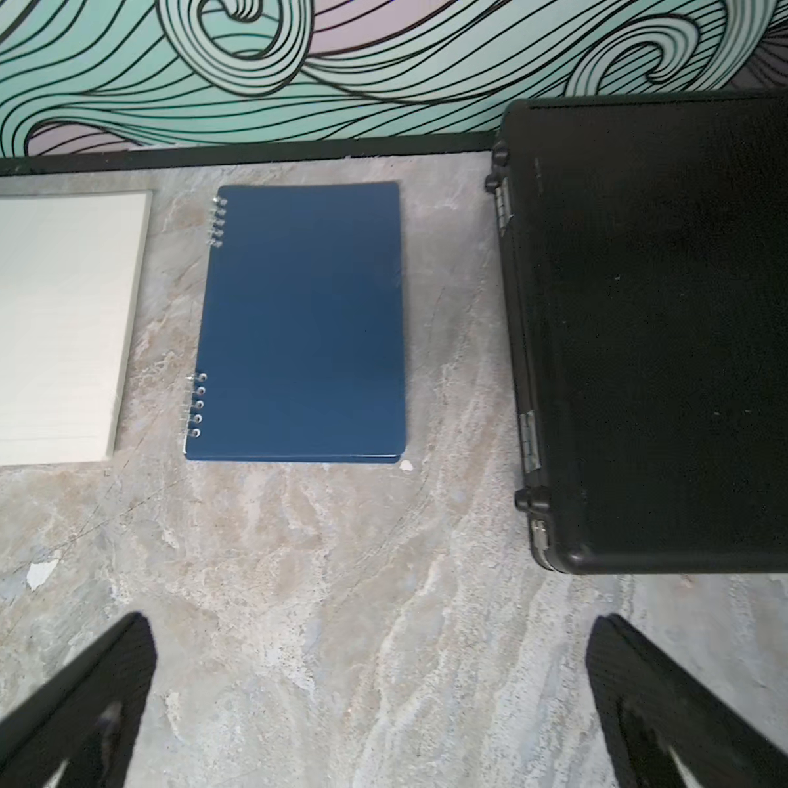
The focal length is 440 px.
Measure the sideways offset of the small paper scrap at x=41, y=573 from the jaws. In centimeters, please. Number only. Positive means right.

-21.0

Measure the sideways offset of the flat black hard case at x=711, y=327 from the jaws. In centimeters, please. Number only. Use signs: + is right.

20.4

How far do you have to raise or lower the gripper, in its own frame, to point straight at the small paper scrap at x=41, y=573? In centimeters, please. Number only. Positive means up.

-14.1

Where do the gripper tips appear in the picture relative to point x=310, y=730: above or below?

above

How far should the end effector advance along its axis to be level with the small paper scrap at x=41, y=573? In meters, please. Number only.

0.143

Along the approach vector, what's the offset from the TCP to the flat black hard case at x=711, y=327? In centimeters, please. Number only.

18.8

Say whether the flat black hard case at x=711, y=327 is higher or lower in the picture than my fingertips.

higher

